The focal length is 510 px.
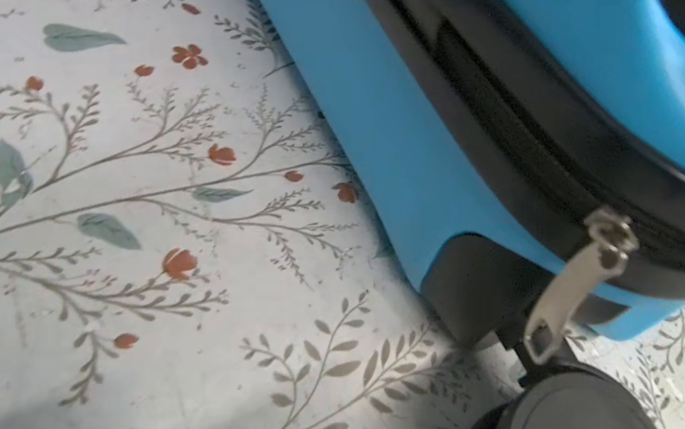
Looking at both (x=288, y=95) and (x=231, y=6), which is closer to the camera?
(x=288, y=95)

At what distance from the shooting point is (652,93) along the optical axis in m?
0.093

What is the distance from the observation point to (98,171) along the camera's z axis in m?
0.205

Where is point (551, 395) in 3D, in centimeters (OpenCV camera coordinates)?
(6.3, 5.0, 14.8)

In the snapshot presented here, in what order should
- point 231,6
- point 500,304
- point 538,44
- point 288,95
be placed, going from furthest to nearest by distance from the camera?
point 231,6 > point 288,95 > point 500,304 > point 538,44

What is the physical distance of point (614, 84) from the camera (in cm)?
9.8

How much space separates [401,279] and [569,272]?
4.01 inches

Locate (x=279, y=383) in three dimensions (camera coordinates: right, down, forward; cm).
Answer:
(-2.0, 5.2, 17.7)

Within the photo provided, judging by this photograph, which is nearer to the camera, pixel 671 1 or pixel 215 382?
pixel 671 1

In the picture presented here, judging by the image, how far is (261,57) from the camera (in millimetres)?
271

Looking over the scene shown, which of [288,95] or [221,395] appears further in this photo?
[288,95]

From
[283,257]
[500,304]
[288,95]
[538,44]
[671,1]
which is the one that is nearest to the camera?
[671,1]

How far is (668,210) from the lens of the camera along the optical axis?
0.100 metres

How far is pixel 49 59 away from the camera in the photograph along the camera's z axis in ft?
0.757

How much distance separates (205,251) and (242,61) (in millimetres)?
109

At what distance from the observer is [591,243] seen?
11.2 centimetres

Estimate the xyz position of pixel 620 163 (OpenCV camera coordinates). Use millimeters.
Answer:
(59, -10, 101)

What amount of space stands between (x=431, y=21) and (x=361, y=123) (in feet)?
0.230

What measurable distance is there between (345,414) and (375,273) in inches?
2.18

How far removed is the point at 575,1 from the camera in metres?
0.102

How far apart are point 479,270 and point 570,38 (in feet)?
0.250

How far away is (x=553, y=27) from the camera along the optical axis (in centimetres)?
10.8

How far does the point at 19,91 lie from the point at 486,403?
0.215 meters
